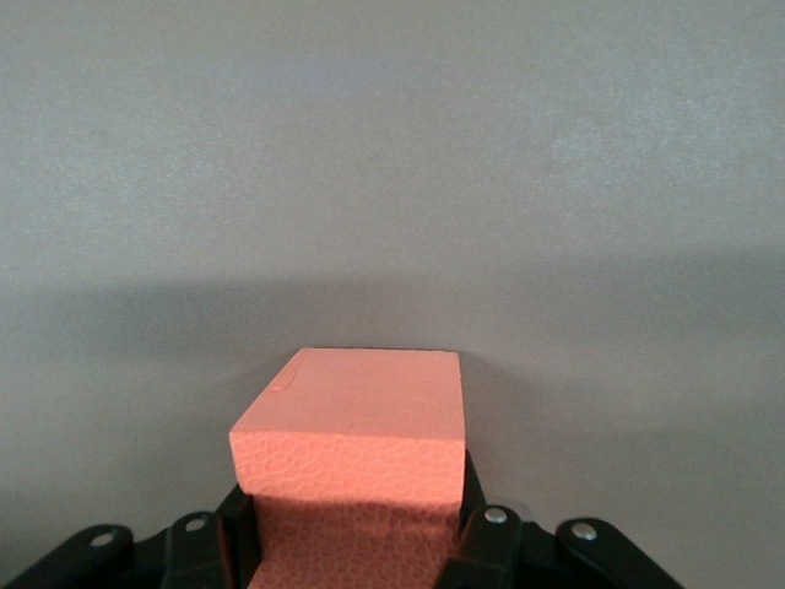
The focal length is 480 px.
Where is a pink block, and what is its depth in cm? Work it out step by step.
Position in the image: (347, 448)
Opposite edges: (236, 468), (463, 468)
Span in pixels = 463 - 236 = 227 px
True span: about 5.9 cm
Depth = focal length * true span / span in pixels = 480 * 5.9 / 227 = 12.5 cm
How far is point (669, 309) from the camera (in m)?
0.173
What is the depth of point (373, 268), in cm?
17.7
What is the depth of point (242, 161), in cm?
17.4
